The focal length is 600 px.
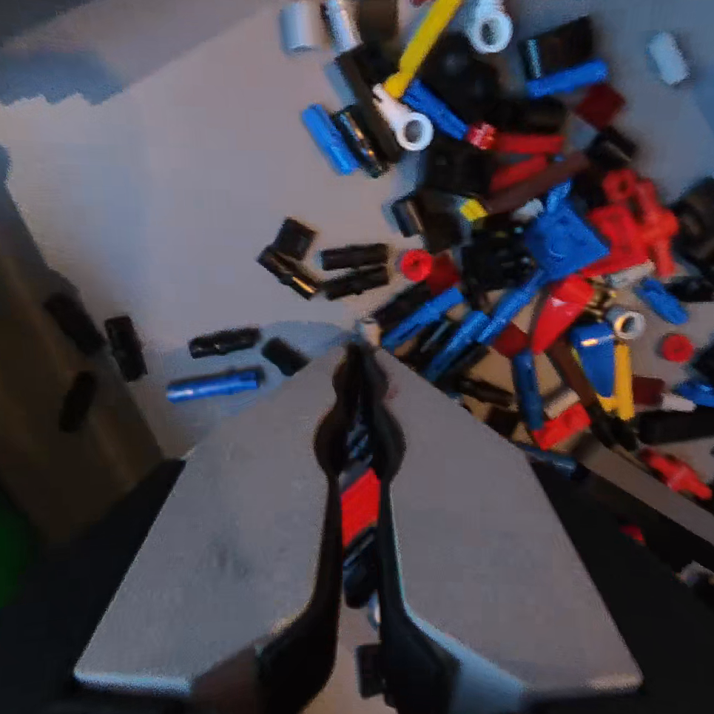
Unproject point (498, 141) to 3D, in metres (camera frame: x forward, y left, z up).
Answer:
(0.140, -0.032, 0.048)

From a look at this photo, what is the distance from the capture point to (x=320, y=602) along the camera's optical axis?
0.070 m

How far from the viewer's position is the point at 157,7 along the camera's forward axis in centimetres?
13.0

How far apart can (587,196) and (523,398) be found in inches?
2.12

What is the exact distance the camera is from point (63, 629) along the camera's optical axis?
6.7 centimetres

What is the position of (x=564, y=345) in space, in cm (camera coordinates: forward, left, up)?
(15.9, -5.6, 0.2)

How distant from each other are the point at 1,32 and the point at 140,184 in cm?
3.7

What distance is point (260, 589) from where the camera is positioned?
0.237ft

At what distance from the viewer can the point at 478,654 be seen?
0.064 m

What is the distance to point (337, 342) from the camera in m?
0.159

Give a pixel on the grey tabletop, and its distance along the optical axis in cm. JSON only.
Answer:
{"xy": [145, 189], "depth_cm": 14.2}

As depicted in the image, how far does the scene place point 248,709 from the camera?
2.58 inches

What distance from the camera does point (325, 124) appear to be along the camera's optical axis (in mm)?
135
